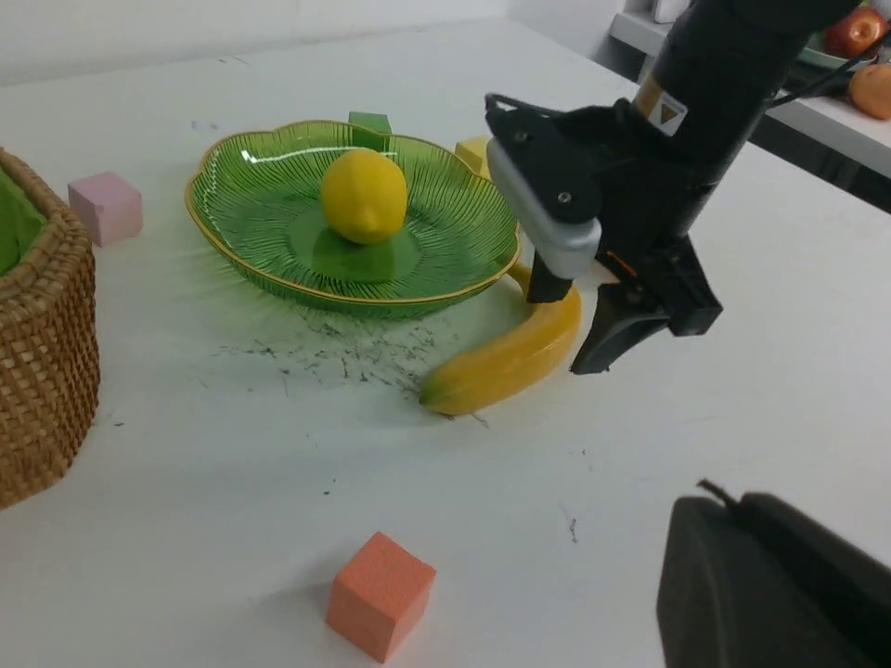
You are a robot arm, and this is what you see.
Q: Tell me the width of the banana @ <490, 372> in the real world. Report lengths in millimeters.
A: 37 millimetres.
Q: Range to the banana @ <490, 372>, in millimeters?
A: 511 millimetres.
